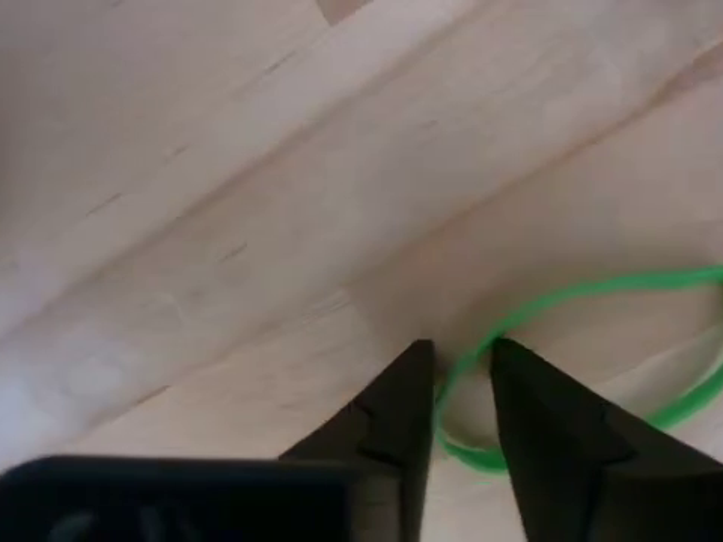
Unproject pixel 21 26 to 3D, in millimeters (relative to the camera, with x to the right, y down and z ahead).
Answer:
(-65, -47, 100)

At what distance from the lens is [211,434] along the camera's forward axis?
11.1 cm

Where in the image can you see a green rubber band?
(618, 341)

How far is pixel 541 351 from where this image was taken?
0.10 meters

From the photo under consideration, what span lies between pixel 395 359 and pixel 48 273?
76mm

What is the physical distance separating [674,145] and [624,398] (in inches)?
2.03

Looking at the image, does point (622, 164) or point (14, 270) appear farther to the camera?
point (14, 270)

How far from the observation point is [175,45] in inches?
3.80

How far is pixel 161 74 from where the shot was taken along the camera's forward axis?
98mm

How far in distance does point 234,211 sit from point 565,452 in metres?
0.07

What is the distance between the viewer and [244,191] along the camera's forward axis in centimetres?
10.0

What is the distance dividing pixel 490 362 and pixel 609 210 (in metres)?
0.04

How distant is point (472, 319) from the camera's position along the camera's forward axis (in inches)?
3.88

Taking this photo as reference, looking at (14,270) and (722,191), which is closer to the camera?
(722,191)

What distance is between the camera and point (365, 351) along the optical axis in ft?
0.34

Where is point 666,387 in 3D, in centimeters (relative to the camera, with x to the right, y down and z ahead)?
(6.3, 2.4, 9.5)

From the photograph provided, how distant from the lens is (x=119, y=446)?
0.374 feet
